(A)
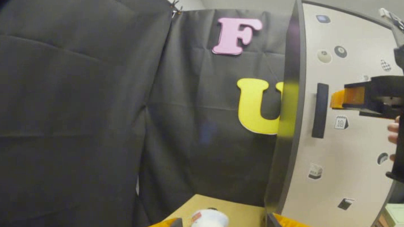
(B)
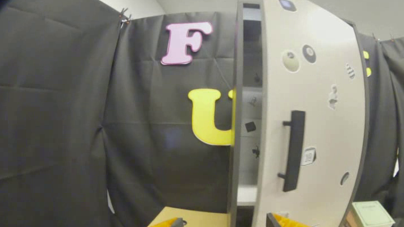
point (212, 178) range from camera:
1064 mm
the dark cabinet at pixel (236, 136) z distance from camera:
501 mm
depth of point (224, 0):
2318 mm
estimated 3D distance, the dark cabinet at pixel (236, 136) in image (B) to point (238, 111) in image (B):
79 mm
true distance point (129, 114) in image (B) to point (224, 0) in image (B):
2473 mm
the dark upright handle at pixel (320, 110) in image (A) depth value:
408 mm
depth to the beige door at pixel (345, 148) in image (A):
411 mm
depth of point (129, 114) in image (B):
1142 mm
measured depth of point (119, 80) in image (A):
988 mm
